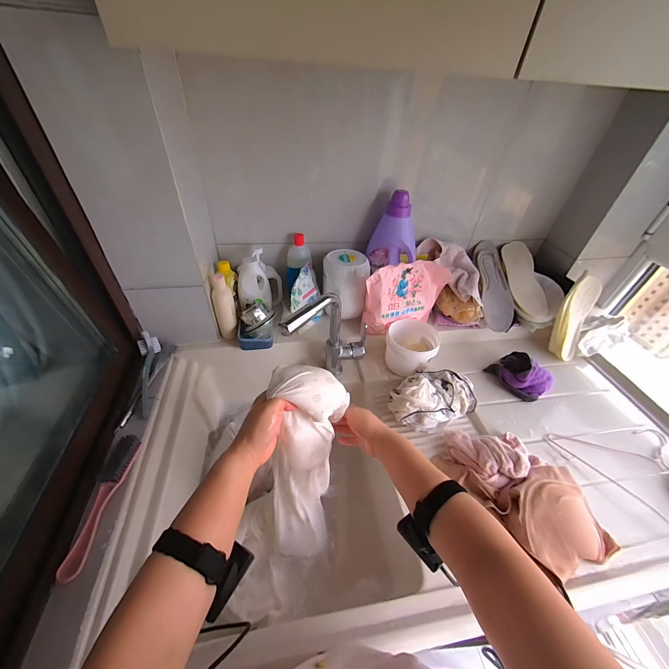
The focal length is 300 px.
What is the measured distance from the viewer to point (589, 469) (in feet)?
1.927

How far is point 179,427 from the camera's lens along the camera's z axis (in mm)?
626

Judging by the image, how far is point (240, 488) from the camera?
367 mm

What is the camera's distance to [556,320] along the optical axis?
831mm

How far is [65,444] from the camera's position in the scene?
476 mm

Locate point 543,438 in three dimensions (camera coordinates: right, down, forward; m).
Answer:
(0.449, 0.222, 0.640)

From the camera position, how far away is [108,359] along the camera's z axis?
0.608 metres

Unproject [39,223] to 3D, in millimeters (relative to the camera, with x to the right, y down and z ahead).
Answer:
(-467, -176, 471)

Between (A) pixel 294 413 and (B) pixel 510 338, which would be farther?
(B) pixel 510 338

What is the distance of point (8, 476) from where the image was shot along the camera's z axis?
1.870ft

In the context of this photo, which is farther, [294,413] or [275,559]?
[275,559]

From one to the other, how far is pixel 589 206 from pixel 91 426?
1263 mm

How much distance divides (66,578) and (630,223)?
1.454 metres

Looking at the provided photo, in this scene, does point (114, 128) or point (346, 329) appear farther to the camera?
point (346, 329)

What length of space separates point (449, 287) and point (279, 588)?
78.3cm

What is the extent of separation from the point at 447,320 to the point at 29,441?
101.1cm

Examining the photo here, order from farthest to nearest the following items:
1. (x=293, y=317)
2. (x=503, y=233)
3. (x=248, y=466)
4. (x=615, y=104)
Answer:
(x=503, y=233) > (x=615, y=104) > (x=293, y=317) > (x=248, y=466)

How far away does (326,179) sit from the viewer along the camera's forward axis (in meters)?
0.869

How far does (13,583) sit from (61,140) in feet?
1.969

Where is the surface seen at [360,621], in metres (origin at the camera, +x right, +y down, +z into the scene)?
(0.037, 0.406, 0.421)

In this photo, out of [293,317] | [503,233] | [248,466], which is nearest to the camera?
[248,466]

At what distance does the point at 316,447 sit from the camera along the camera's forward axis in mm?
475

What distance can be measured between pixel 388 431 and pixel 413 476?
0.254 feet
